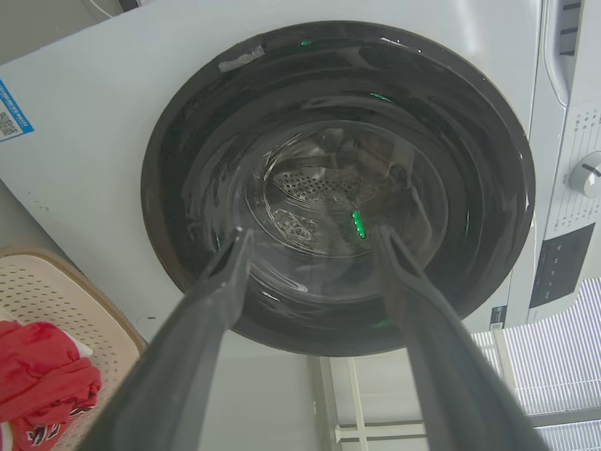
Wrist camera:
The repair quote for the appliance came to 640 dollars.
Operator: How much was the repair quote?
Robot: 640 dollars
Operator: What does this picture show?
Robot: A gripper's two fingers reach toward the closed round door of a white front-loading washing machine, with a basket of red clothing beside it.
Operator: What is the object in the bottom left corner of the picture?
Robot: It is a light-coloured basket with red fabric in it.
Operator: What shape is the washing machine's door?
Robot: The door is round.
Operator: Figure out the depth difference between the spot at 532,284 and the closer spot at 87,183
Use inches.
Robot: approximately 2.7 inches
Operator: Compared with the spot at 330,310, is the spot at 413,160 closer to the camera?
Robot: yes
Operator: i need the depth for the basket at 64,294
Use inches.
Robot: approximately 17.1 inches
